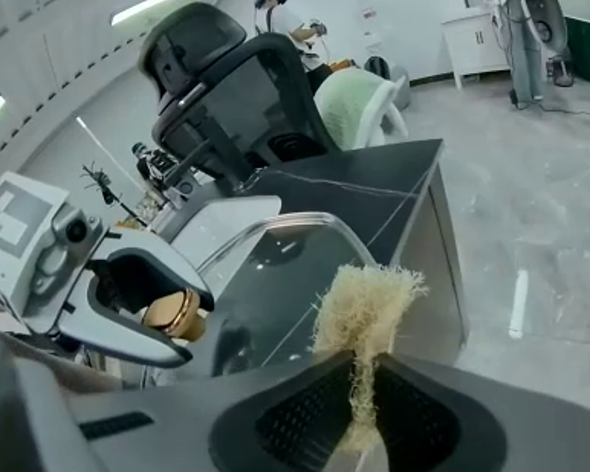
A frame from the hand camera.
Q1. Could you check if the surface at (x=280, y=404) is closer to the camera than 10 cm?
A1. yes

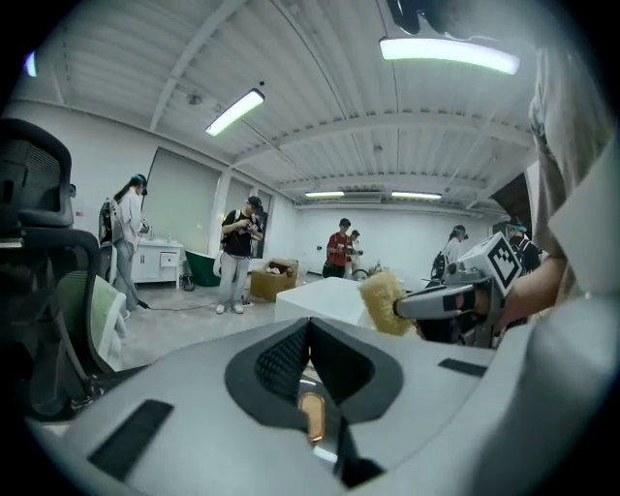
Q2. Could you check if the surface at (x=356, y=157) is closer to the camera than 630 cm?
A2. yes

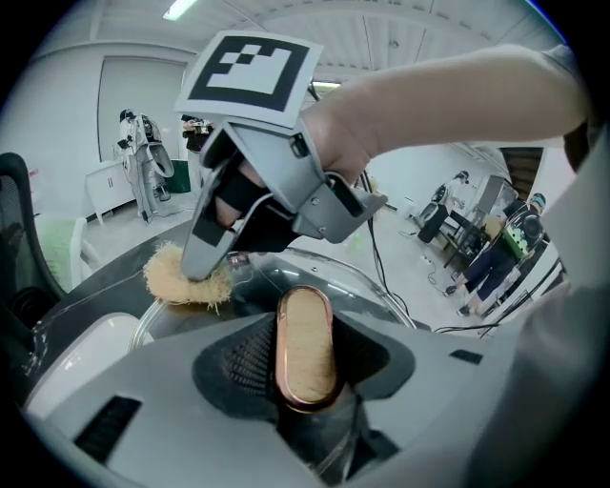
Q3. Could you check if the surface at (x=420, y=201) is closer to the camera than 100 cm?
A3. no

